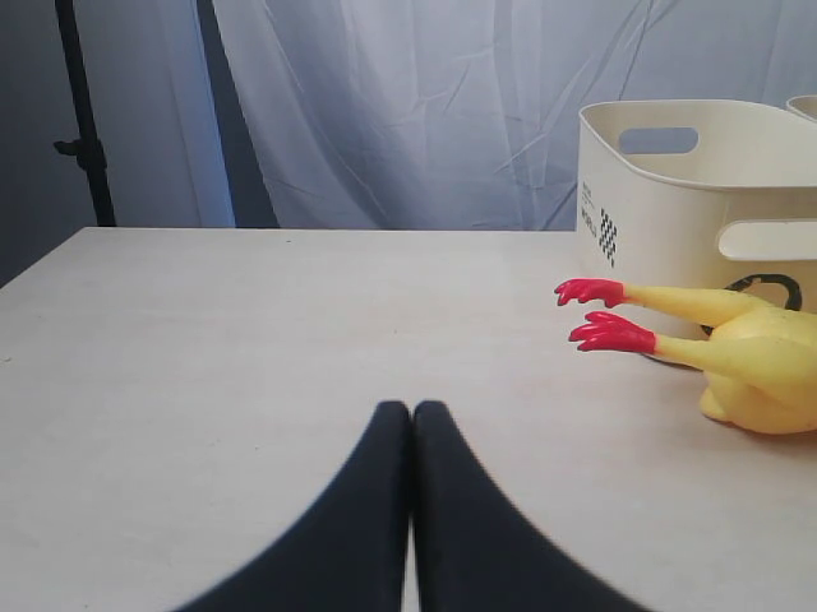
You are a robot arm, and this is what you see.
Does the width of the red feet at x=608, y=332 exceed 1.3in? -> No
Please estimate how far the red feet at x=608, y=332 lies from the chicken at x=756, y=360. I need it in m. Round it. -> Approx. 0.08m
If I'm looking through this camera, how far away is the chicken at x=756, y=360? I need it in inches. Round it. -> Approx. 14in
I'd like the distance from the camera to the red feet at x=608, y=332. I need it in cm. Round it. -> Approx. 35cm
